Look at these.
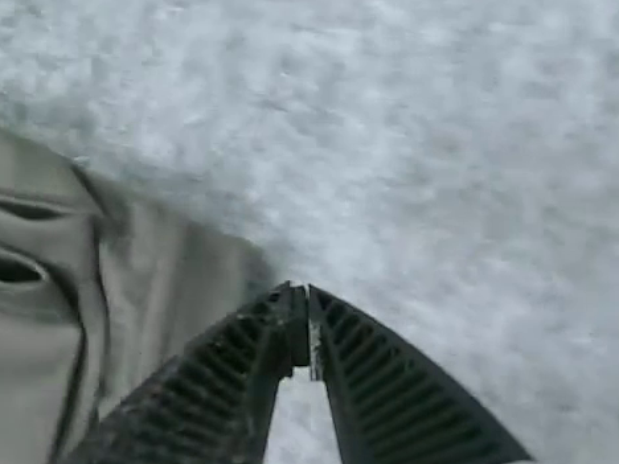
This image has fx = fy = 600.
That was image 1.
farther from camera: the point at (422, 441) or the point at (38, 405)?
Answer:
The point at (38, 405)
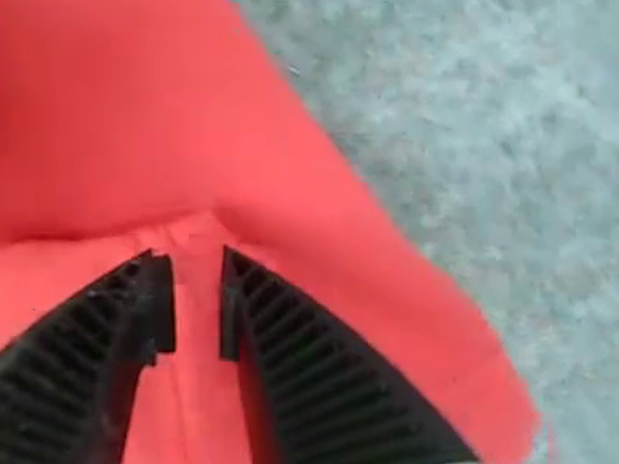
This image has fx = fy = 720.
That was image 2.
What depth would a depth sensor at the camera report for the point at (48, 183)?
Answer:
0.151 m
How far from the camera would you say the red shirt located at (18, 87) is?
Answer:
0.140 m
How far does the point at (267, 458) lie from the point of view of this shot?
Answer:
0.097 m
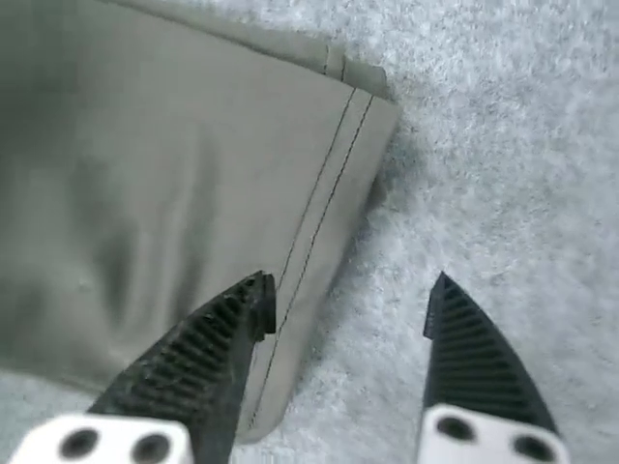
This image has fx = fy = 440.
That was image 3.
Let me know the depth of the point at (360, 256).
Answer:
0.188 m
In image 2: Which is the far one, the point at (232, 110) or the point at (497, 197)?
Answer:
The point at (497, 197)
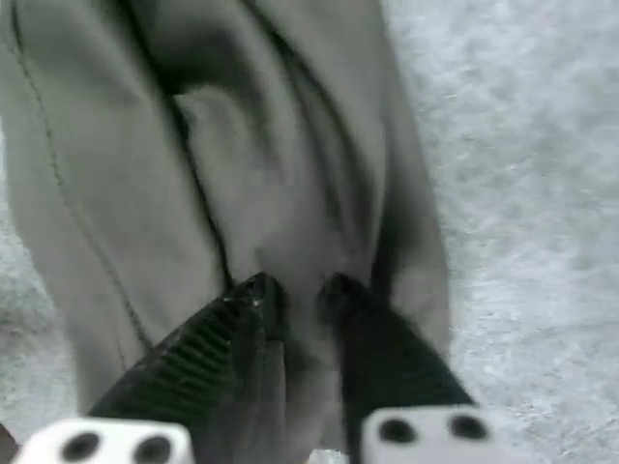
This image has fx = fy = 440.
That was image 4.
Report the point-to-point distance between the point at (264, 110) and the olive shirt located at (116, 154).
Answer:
0.049 m
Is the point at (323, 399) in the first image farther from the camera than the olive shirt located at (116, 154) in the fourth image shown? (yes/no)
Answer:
Yes
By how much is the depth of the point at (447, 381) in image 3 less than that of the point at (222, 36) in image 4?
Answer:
0.027 m
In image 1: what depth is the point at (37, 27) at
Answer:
0.164 m
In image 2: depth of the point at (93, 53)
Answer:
0.140 m
